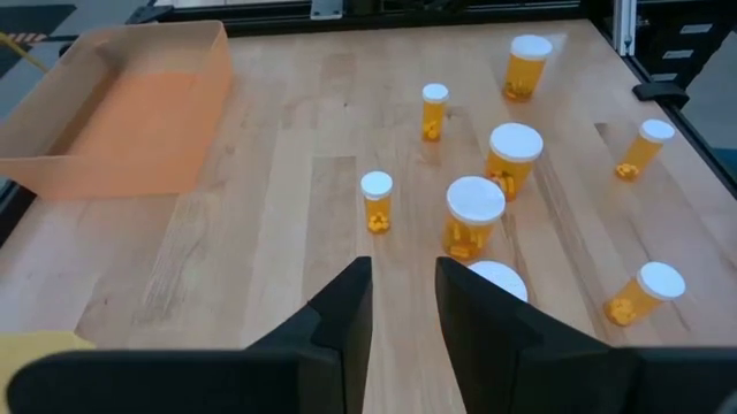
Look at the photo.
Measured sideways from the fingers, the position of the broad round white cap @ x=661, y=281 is 18.4 cm to the right.
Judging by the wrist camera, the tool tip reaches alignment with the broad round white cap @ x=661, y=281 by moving down.
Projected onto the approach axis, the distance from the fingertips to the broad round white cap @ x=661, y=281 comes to 12.1 cm.
